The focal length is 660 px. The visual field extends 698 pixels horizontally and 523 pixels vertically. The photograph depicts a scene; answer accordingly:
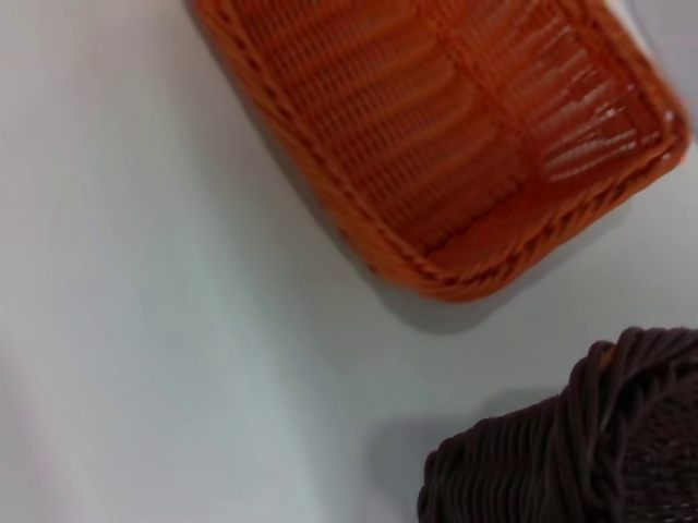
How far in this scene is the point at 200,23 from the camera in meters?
0.385

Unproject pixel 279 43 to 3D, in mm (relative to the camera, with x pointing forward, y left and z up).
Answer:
(379, 44, 126)

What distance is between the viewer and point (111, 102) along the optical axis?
356 millimetres

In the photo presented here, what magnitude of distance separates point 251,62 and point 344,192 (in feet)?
0.235

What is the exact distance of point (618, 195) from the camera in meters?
0.321

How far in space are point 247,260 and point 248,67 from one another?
106mm

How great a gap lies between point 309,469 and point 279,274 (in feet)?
0.334

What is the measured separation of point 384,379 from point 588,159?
170 mm

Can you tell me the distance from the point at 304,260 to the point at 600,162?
173 mm

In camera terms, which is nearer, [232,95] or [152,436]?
[152,436]

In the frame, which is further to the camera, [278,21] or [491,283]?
[278,21]

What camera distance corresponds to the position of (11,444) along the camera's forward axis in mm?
296

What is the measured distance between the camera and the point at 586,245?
0.421 meters

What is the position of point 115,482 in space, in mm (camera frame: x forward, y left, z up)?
(304, 110, -100)

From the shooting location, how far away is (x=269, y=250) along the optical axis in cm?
35.9

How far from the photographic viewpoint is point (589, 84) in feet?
1.245

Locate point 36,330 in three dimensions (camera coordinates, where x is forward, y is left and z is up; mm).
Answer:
(313, 150, -32)

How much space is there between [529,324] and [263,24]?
23.3 cm

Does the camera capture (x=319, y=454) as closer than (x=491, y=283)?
No

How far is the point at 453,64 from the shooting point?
0.413 m

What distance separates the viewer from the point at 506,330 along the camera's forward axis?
0.388 m
